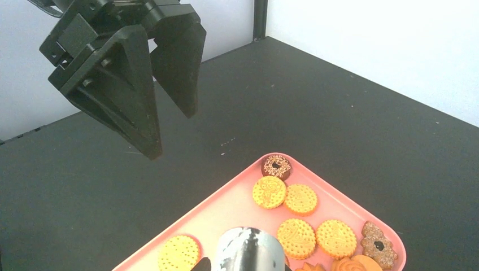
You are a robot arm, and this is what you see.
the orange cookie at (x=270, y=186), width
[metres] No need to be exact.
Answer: 0.05 metres.
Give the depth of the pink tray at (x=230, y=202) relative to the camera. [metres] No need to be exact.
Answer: 0.34 metres.
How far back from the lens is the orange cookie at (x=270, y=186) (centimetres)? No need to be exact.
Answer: 34 centimetres.
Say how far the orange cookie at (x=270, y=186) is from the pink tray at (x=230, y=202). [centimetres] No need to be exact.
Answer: 6 centimetres.
